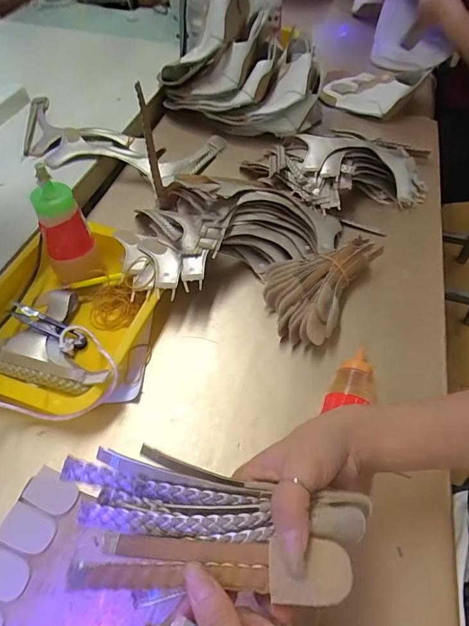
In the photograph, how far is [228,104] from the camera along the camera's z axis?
2.435 ft

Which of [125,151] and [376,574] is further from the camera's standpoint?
[125,151]

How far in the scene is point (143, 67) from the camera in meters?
0.884

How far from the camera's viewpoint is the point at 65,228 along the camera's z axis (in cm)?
47.2

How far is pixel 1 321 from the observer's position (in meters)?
0.485

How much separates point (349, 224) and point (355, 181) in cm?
8.3

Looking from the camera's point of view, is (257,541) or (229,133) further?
(229,133)

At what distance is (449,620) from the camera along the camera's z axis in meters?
0.341

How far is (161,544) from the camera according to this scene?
23.3 centimetres

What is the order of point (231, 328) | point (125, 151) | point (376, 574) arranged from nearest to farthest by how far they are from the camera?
point (376, 574) → point (231, 328) → point (125, 151)

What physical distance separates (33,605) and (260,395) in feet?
0.894

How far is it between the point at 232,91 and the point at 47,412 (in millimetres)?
615

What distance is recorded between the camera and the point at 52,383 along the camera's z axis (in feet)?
1.451

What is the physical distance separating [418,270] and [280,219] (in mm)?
197

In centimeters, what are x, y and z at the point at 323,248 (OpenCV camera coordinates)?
(12.2, -8.9, 56.7)

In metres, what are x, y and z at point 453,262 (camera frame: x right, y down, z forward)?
(0.847, -0.196, 1.611)

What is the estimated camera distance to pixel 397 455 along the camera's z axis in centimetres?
31.2

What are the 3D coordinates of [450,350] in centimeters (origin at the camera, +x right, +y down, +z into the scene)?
(72.0, 12.4, 137.9)

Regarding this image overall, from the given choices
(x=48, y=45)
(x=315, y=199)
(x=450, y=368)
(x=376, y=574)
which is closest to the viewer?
(x=376, y=574)

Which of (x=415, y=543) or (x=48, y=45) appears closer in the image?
(x=415, y=543)

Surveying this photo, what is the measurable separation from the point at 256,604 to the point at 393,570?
183 millimetres

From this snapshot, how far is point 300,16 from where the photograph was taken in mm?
1540

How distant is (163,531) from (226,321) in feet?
0.995
